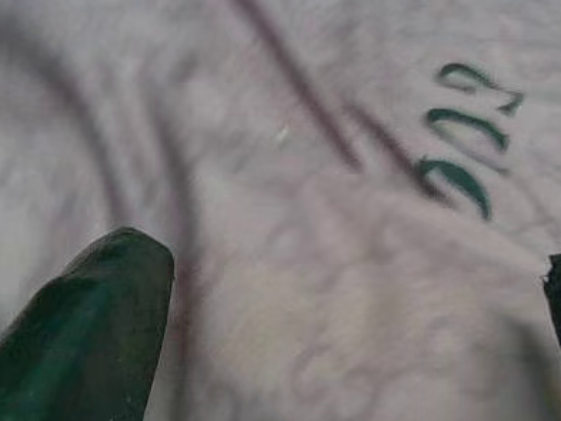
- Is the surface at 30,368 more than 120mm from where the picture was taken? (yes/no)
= No.
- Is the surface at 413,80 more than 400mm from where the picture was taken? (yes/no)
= No.
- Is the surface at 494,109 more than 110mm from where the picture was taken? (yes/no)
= Yes.
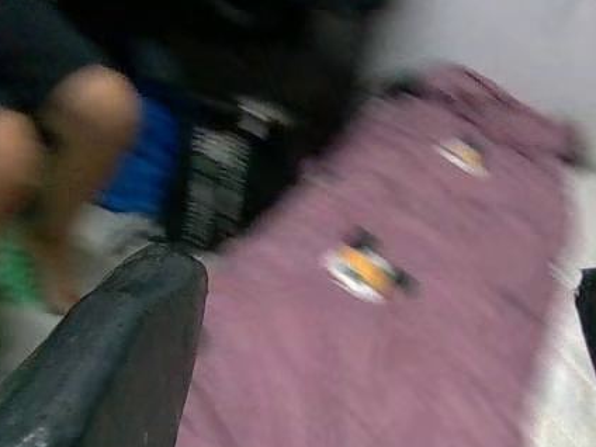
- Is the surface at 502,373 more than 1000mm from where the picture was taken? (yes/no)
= No.
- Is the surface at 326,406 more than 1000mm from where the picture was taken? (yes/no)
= No.
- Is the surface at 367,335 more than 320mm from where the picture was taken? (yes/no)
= Yes.
